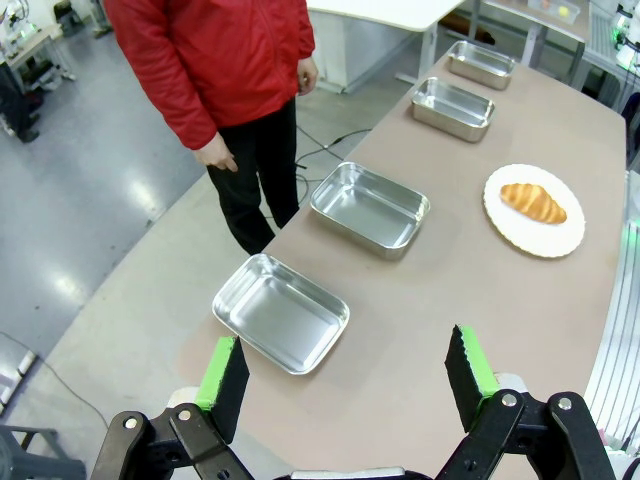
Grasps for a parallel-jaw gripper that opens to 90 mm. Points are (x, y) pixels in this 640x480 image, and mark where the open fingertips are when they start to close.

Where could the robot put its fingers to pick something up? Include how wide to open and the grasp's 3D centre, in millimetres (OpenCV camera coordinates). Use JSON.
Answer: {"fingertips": [[282, 316], [304, 271]], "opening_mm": 81, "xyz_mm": [-41, 73, 552]}

